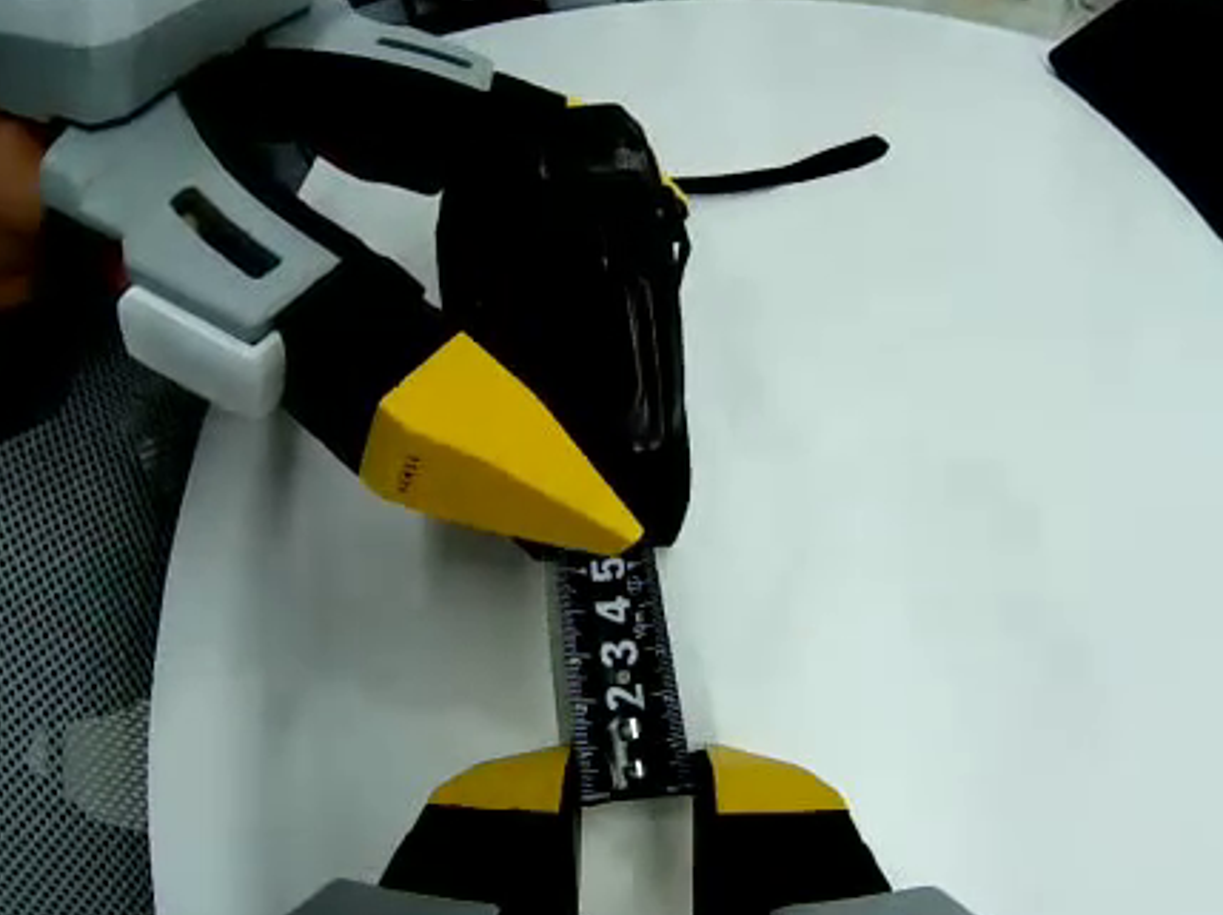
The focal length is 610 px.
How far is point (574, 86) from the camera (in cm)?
30.2
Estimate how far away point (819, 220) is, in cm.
21.7
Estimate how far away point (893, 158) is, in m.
0.242
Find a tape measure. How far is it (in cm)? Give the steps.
Pixel: (617, 679)
Endpoints: (558, 681), (674, 667)
Span in pixels = sqrt((674 - 558)**2 + (681 - 667)**2) = 117 px
True span ~ 2.3 cm
Depth = focal length * true span / span in pixels = 610 * 2.3 / 117 = 12.0 cm
